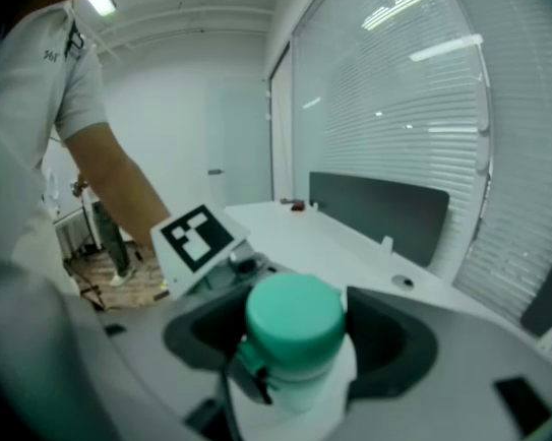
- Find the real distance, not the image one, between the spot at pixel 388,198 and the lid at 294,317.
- around 53.5 centimetres
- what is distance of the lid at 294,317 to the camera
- around 7.0 centimetres
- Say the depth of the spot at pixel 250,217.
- around 93.8 centimetres
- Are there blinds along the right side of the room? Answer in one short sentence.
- Yes, there are blinds on the right side.
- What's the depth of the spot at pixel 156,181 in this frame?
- around 192.5 centimetres
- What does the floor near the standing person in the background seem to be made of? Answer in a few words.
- Wood or wood-look planks
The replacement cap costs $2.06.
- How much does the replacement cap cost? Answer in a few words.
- $2.06
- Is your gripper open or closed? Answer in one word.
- Closed
